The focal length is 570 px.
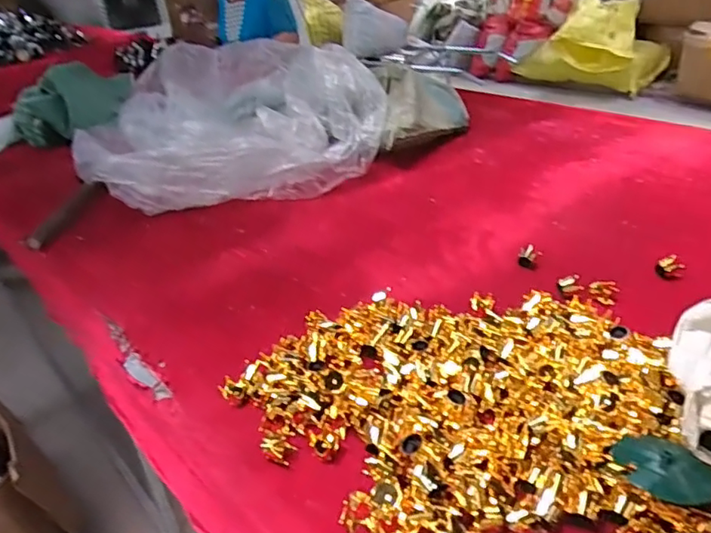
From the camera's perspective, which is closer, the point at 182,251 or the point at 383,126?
the point at 182,251

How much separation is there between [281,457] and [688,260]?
617 millimetres

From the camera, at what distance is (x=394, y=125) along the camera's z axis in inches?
46.06

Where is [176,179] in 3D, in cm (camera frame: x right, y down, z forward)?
(-34.7, -17.0, 110.6)

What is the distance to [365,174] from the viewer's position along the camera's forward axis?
45.44 inches

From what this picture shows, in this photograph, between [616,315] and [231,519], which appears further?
[616,315]

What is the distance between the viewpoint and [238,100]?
1.282 meters

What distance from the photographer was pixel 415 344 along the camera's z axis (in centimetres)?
65.0

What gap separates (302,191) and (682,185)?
0.687 meters

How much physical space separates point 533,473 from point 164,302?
49.0 centimetres

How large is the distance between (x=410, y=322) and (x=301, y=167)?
49.2 centimetres

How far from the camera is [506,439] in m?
0.508

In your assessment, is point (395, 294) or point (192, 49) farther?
point (192, 49)

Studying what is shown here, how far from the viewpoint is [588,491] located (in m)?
0.464

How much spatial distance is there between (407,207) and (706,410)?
2.091ft

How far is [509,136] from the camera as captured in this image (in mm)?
1312

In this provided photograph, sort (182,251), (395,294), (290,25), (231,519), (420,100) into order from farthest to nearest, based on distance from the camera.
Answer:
(290,25) → (420,100) → (182,251) → (395,294) → (231,519)

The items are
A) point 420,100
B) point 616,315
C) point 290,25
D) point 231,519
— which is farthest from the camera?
point 290,25

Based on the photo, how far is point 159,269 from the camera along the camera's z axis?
0.776 m

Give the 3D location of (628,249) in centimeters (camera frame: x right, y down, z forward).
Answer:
(39.9, -2.5, 83.2)

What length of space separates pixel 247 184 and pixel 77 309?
17.99 inches

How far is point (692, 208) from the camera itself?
0.928 metres

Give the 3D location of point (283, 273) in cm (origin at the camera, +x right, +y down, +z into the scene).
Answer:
(-10.7, 1.1, 84.7)
